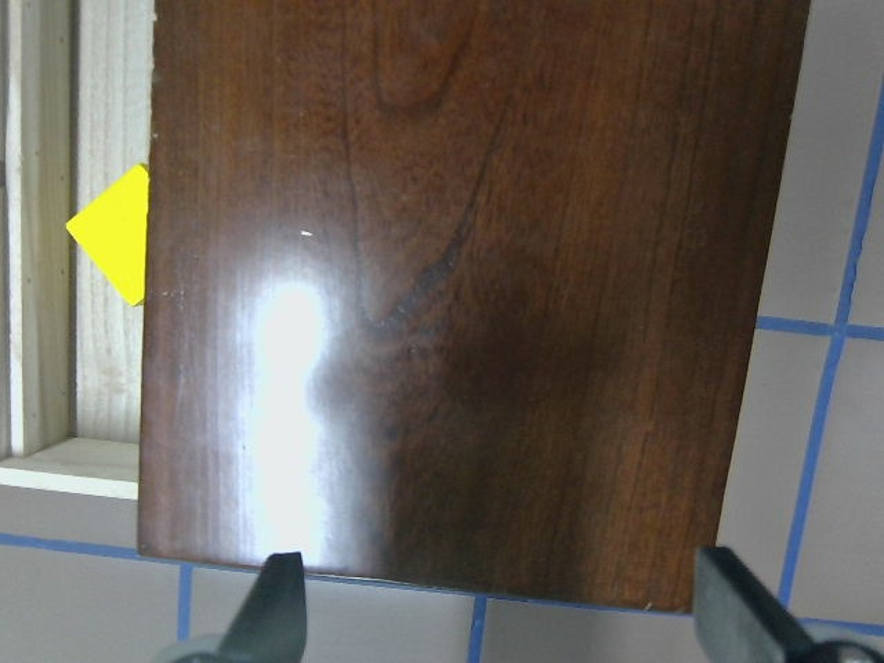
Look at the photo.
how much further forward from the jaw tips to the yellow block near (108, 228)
About 15.5cm along the axis.
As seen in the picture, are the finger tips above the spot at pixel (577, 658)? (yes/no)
Yes.
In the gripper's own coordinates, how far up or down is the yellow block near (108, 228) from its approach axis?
Move the gripper 9.2cm up.
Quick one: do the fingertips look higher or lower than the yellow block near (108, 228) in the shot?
The fingertips are lower in the shot.
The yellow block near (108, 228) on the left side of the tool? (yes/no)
Yes.
